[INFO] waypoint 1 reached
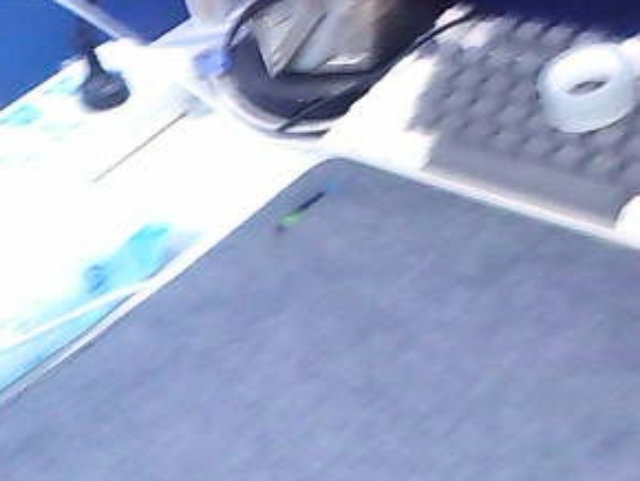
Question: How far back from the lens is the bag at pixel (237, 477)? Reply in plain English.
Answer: Maybe 41.7 cm.

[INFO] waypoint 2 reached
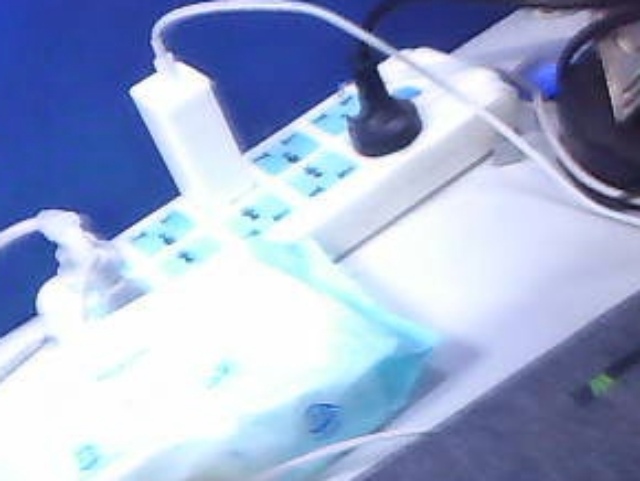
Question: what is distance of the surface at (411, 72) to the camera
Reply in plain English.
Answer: The depth is 58.6 cm.

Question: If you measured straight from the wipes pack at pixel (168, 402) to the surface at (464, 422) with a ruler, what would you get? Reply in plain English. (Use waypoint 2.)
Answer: Straight line: 12.1 cm.

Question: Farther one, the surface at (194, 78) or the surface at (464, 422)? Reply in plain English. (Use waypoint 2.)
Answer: That's the surface at (194, 78).

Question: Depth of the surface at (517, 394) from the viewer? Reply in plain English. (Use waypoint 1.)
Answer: Depth: 42.3 cm.

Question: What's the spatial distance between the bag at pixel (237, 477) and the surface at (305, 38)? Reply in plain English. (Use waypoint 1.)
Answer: Straight line: 33.2 cm.

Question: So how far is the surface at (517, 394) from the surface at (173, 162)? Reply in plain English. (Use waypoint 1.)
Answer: I'd say 33.9 cm.

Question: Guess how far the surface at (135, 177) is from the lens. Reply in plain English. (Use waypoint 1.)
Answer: 67.7 cm, roughly.

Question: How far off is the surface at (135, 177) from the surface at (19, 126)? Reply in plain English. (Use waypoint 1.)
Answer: Around 9.1 cm.

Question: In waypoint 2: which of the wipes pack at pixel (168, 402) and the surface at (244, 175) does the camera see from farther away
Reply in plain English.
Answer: Probably the surface at (244, 175).

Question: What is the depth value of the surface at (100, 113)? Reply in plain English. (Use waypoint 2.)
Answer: Its depth is about 56.5 cm.

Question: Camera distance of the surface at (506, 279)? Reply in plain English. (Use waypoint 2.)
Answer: Maybe 47.8 cm.

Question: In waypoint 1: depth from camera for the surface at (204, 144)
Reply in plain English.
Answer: Around 69.3 cm.

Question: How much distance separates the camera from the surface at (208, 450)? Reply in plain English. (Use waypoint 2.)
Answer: That's 38.8 cm.

